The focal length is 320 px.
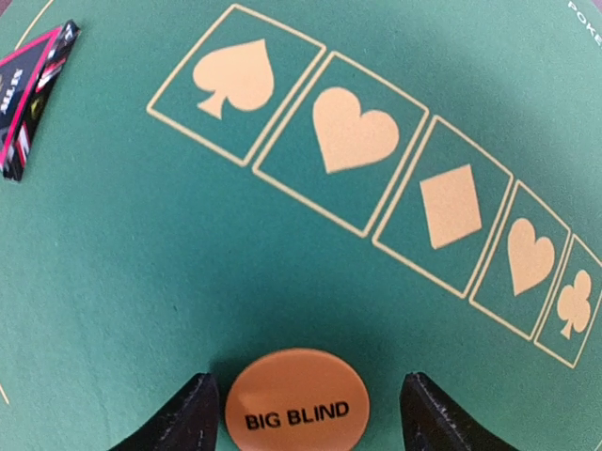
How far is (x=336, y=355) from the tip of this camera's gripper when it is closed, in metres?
0.016

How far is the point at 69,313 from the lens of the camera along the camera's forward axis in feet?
0.296

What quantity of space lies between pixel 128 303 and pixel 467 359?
12.5 cm

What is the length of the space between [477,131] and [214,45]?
0.106 meters

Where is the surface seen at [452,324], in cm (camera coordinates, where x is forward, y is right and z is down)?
(10.5, 5.4, 3.7)

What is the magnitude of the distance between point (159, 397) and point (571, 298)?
181 millimetres

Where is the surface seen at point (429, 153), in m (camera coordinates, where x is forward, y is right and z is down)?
(0.108, 0.045, -0.025)

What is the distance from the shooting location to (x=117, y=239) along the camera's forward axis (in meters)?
0.094

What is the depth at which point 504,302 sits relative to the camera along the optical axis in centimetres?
10.8

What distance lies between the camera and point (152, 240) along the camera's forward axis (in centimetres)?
9.6

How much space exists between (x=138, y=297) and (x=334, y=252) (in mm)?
67

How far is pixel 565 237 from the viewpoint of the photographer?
11.4cm

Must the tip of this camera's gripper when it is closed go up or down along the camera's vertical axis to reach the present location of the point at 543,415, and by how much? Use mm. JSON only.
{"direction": "down", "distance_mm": 41}

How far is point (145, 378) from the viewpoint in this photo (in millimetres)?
92

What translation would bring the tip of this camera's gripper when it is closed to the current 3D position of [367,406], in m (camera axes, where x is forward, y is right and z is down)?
(0.000, 0.019, 0.006)

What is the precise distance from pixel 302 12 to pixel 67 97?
0.099 m

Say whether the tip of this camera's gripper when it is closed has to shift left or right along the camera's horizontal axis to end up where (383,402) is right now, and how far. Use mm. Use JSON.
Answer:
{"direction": "right", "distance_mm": 26}

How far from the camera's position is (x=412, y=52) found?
0.363 ft

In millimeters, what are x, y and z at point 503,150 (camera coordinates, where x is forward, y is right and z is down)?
(112, 82, -30)

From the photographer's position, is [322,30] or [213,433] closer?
[213,433]

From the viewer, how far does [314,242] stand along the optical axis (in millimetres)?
101

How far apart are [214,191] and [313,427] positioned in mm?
83

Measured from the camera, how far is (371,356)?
0.101 m
